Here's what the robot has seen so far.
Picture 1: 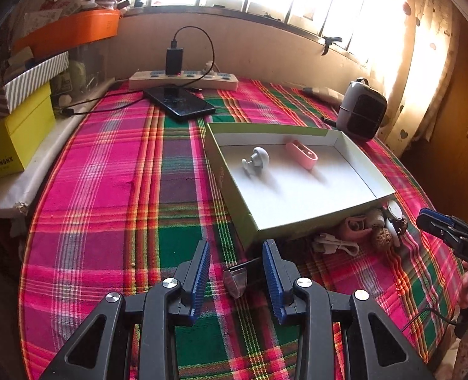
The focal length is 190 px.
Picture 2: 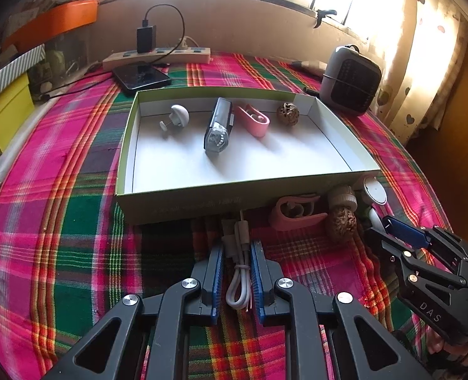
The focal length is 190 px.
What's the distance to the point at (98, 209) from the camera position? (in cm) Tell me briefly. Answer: Close to 12.6 cm.
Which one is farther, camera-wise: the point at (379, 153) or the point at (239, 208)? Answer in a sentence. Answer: I think the point at (379, 153).
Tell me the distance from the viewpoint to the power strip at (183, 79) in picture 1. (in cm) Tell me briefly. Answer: 36.7 cm or so.
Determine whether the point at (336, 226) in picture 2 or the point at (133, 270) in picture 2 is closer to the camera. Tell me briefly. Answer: Going with the point at (133, 270) in picture 2.
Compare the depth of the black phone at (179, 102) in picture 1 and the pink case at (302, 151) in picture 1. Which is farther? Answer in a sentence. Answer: The black phone is more distant.
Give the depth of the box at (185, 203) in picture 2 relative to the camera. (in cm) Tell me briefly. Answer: Maybe 11.7 cm.
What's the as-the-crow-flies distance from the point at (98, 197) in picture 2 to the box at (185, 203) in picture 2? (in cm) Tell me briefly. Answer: Around 8.4 cm, point to point.
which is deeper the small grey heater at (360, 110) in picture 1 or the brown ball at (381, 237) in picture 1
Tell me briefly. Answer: the small grey heater
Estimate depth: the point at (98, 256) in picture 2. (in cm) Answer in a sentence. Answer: It's 10.6 cm away.
